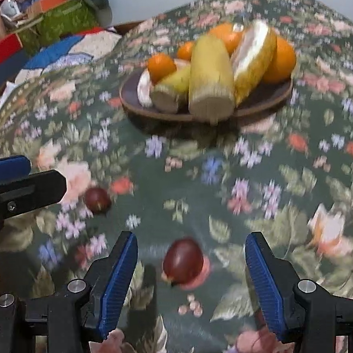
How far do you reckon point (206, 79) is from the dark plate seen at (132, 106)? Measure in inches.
3.9 inches
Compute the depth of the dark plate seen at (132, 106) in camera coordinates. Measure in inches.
9.7 inches
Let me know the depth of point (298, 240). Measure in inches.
5.5 inches
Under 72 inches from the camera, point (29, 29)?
yes
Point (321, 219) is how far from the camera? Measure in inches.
5.7 inches
